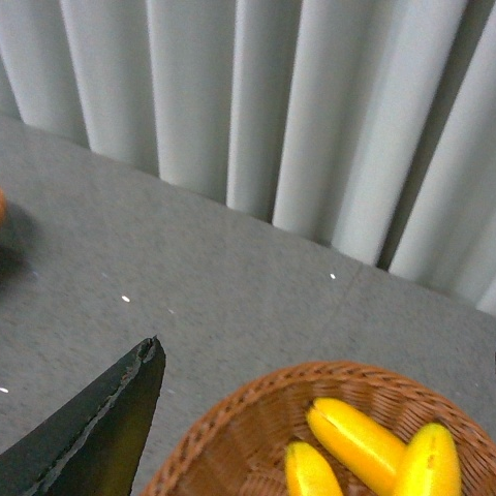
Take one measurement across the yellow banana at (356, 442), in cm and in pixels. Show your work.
Real size: about 3.9 cm
Edges: (341, 461), (375, 421)
Apparent size = sqrt((375 - 341)^2 + (461 - 421)^2) = 52 px
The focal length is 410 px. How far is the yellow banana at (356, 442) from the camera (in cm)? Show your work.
Distance from the camera = focal length * real size / apparent size = 410 * 3.9 / 52 = 30.8 cm
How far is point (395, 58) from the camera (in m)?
0.39
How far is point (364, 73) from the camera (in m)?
0.43
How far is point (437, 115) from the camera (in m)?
0.41
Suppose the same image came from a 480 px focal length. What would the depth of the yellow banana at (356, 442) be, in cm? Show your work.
Distance from the camera = focal length * real size / apparent size = 480 * 3.9 / 52 = 36.0 cm
